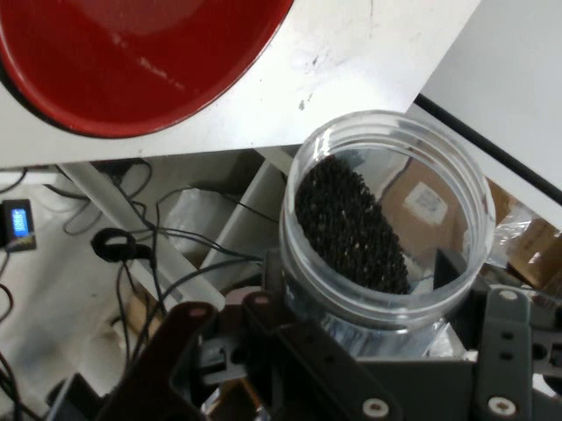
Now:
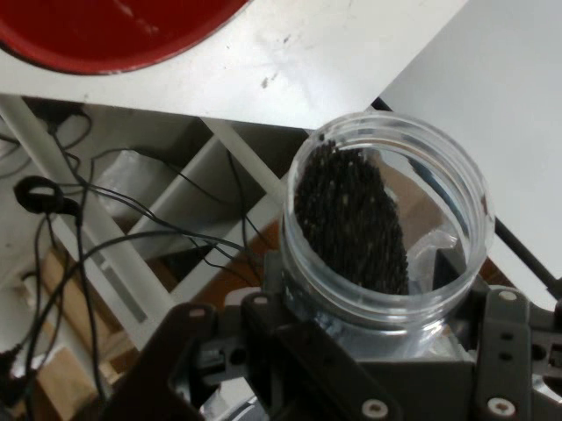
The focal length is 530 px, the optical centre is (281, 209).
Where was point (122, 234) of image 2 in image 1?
[194, 269]
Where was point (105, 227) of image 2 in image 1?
[178, 265]
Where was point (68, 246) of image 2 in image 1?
[148, 288]
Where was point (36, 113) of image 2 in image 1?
[99, 169]
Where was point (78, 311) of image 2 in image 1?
hidden
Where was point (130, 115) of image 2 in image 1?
[184, 155]
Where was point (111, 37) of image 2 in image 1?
[153, 98]
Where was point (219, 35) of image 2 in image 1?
[251, 71]
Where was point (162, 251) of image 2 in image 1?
[234, 279]
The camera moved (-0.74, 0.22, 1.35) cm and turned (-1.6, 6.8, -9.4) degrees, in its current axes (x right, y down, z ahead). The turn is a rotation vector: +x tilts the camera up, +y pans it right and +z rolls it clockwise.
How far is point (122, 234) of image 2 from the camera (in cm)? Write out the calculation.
Same point in image 1: (194, 269)
Lens distortion: small
With the camera's turn undone = (194, 269) rotated by (1.6, -6.8, 9.4) degrees = (121, 235)
Shift in x = 121 − 122 = -1 px, too small to triangulate
Depth by eye ≈ 74.5 cm
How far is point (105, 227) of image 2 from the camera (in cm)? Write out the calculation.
Same point in image 1: (178, 265)
Lens distortion: small
With the camera's turn undone = (178, 265) rotated by (1.6, -6.8, 9.4) degrees = (105, 228)
Shift in y = 228 − 227 = 1 px, too small to triangulate
Depth by eye ≈ 73.0 cm
